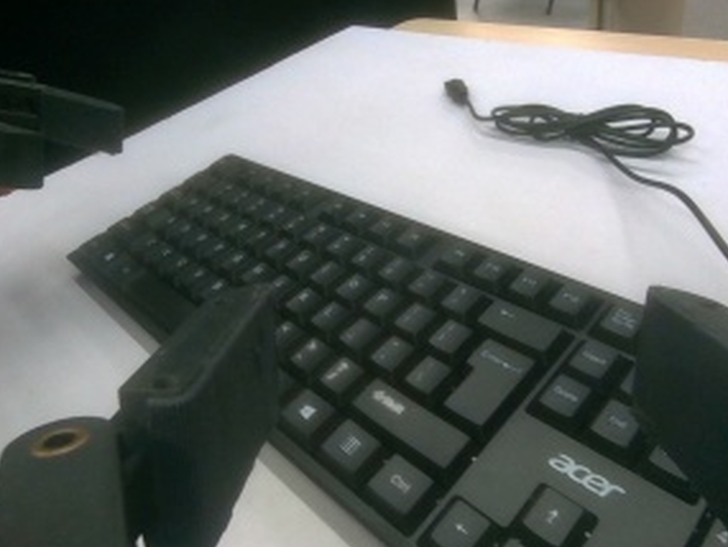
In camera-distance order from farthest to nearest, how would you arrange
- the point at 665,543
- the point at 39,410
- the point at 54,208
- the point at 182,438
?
1. the point at 54,208
2. the point at 39,410
3. the point at 665,543
4. the point at 182,438

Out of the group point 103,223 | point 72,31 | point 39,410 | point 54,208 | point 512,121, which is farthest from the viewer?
point 72,31

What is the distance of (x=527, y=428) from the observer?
18.1 cm

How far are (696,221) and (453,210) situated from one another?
0.13 meters

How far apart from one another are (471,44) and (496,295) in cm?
37.0

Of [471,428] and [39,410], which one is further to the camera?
[39,410]

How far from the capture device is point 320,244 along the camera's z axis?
286 millimetres

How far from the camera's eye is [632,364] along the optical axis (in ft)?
0.62

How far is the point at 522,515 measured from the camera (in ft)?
0.52

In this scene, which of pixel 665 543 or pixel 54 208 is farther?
pixel 54 208

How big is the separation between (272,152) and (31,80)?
17.1cm

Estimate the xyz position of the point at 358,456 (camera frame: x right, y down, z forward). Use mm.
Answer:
(-1, 62, 187)

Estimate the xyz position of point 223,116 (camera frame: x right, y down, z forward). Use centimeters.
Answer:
(-12.6, -14.2, 51.4)

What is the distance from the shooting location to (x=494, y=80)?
0.45 meters

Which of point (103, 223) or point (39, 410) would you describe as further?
point (103, 223)

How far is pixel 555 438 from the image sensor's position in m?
0.18

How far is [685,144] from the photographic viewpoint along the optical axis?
0.32 meters

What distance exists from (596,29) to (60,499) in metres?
1.94

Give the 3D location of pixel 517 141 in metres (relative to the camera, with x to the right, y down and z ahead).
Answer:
(0.102, -0.088, 0.365)

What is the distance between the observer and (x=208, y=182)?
37.2 centimetres

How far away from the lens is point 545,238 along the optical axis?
282 mm

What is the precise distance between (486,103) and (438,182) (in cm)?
11.3

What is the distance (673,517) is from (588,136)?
0.25m
